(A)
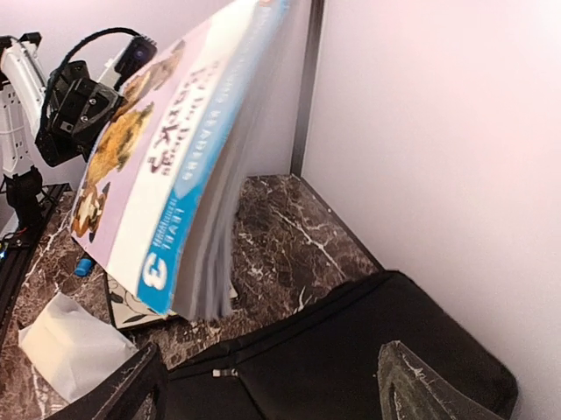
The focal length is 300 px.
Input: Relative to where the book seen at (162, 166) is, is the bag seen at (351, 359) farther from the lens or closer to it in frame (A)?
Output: farther
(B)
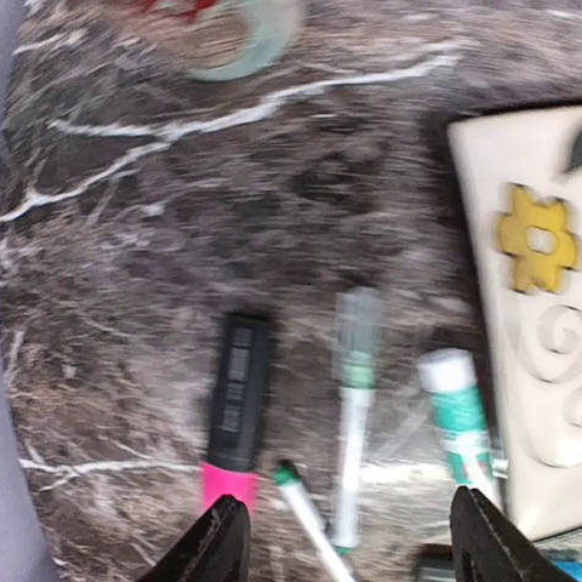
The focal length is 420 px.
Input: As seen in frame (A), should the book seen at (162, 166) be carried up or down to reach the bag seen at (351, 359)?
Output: down
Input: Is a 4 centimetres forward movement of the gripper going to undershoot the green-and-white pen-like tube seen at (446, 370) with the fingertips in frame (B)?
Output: Yes
